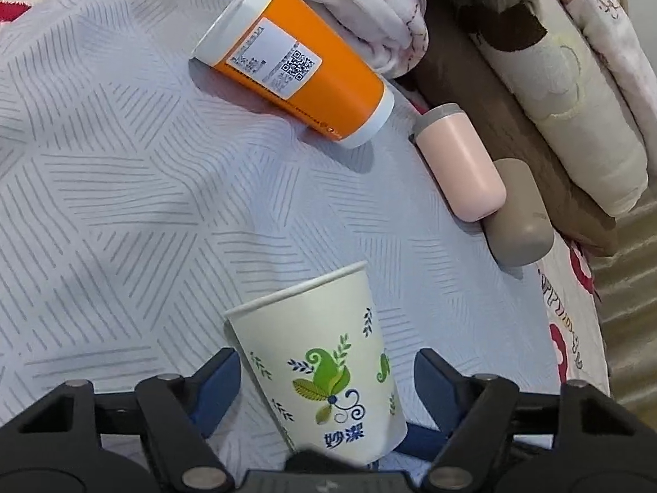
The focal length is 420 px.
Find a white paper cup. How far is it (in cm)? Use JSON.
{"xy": [311, 339], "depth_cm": 14.4}
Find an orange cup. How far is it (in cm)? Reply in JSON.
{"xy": [268, 41], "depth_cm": 22.0}
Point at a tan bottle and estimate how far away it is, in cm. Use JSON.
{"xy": [517, 232], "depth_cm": 38.8}
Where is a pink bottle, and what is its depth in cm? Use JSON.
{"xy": [471, 184], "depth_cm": 37.6}
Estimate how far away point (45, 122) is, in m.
0.161
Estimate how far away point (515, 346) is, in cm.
38.3
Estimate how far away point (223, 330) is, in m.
0.187
